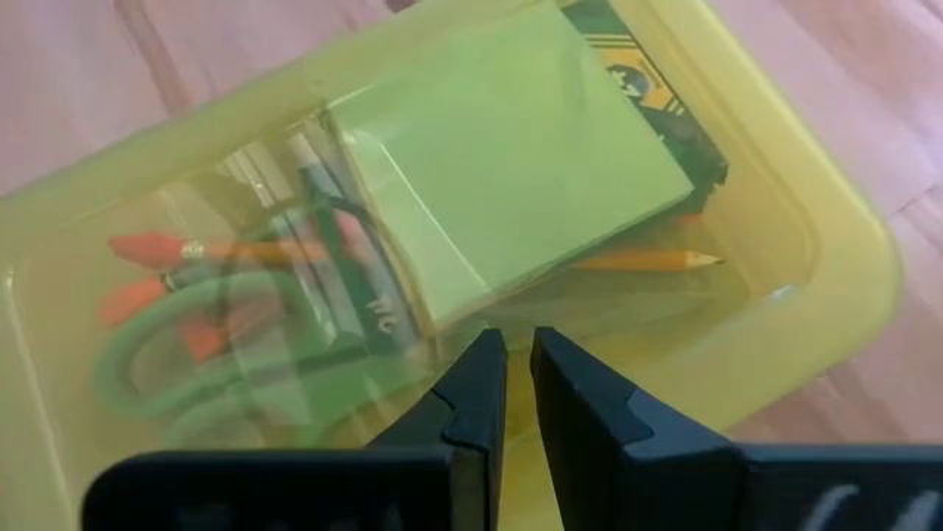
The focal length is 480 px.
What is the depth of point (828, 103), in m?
0.172
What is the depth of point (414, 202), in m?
0.146
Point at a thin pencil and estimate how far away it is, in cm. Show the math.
Position in the image: (649, 263)
Edges: (585, 260), (722, 260)
Span in the image = 722 - 585 = 137 px
Physical span: about 4.9 cm
Distance = focal length * physical span / span in the image = 480 * 4.9 / 137 = 17.2 cm
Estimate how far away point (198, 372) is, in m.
0.156
